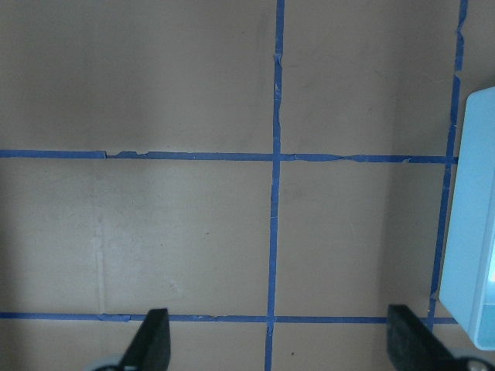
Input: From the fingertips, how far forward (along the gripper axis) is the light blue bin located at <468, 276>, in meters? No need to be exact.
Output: About 0.28 m.
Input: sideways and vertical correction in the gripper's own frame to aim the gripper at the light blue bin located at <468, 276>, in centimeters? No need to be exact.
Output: 26 cm right, 9 cm down.
